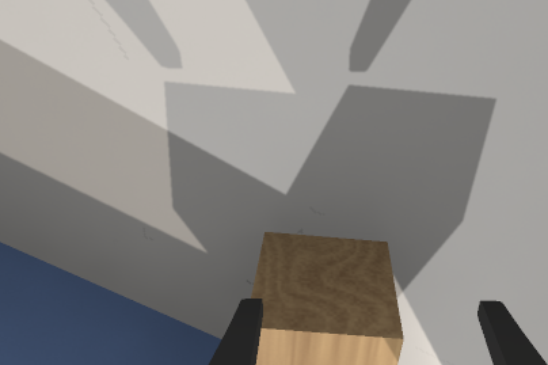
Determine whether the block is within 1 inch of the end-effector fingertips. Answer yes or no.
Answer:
Yes
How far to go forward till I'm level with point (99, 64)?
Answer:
Around 1.5 inches
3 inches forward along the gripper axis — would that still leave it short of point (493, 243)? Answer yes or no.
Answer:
No
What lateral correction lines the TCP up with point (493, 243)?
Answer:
1.6 inches right
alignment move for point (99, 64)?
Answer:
2.7 inches left, 1.8 inches up
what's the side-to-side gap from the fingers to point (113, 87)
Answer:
2.6 inches left
